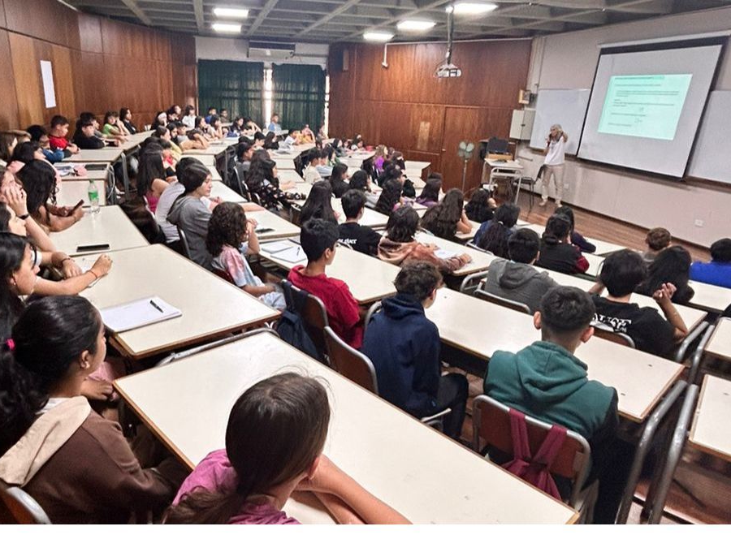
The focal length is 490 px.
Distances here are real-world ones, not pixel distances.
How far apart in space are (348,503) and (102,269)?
1886mm

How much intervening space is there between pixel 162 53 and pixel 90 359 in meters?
11.9

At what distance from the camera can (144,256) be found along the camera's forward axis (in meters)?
2.81

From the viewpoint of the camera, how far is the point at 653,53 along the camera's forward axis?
23.9ft

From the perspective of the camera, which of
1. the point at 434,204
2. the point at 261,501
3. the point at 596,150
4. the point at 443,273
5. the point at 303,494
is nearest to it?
the point at 261,501

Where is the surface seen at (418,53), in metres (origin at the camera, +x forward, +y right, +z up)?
(11.63, 1.22, 5.18)

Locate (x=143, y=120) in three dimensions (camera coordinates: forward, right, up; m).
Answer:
(10.68, -5.07, 3.50)

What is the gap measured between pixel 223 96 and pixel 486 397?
13663mm

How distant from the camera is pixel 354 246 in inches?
146

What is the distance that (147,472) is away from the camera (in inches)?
50.2

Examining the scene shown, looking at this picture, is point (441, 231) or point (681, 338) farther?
point (441, 231)

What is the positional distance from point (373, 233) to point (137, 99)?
9.08m

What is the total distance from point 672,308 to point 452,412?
132 cm

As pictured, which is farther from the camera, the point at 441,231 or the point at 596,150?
the point at 596,150

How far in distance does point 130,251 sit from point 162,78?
33.5ft

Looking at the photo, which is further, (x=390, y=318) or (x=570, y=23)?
(x=570, y=23)

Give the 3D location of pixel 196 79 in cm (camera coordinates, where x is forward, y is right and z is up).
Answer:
(1283, -460, 528)

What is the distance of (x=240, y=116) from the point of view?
13775 millimetres

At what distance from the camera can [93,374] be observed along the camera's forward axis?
1.93 m

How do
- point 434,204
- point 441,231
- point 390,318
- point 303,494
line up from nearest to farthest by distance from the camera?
1. point 303,494
2. point 390,318
3. point 441,231
4. point 434,204

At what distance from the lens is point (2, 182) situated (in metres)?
2.60

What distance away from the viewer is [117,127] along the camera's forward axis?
766 centimetres

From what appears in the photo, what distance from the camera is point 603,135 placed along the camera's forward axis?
826cm
